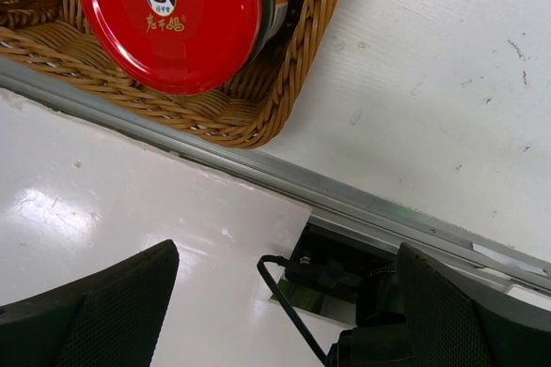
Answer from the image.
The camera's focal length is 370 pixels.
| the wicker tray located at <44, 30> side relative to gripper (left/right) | left |
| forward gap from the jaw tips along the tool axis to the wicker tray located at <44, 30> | 0.167 meters |
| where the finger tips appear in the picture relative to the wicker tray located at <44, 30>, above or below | below |
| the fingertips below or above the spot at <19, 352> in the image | above |
